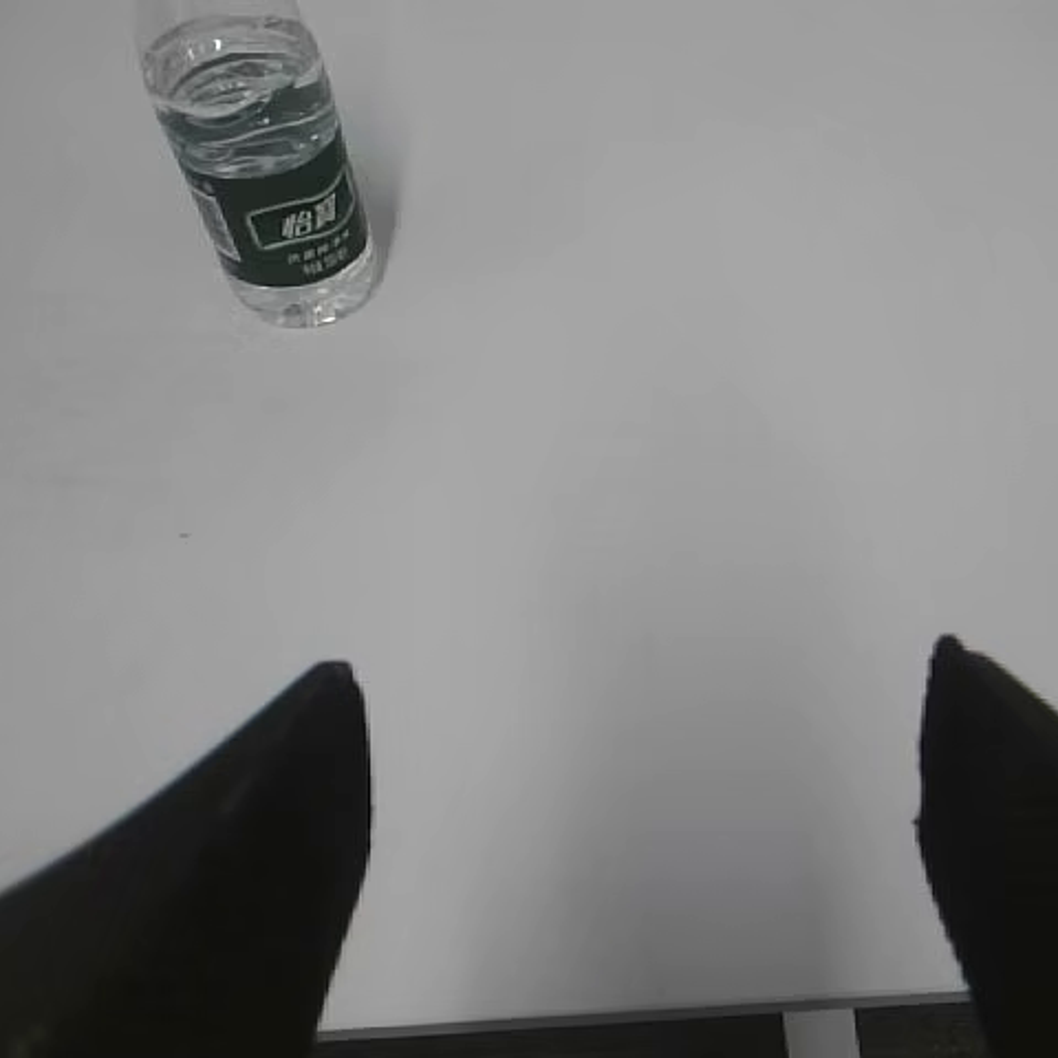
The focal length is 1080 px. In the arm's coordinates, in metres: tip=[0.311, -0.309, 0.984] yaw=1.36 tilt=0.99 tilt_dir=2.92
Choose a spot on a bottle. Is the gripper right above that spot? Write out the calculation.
Bottle: pixel (276, 186)
Spot straight below the gripper: (624, 999)
Gap right in the image ~ -0.123 m
Gap up in the image ~ 0.256 m
Image right, in the arm's axes = (cos(yaw), sin(yaw)) = (cos(1.36), sin(1.36)) = (0.209, 0.978)
Image up, in the arm's axes = (-sin(yaw), cos(yaw)) = (-0.978, 0.209)
Move = gap right * image right + gap up * image up = -0.123 * (0.209, 0.978) + 0.256 * (-0.978, 0.209) = (-0.276, -0.067) m
Goal = tip + move = (0.311, -0.309) + (-0.276, -0.067) = (0.035, -0.376) m
Distance to move = sqrt((-0.276)**2 + (-0.067)**2) = 0.284 m
Lined up (within 0.02 m)? 0.284 >= 0.02, so no
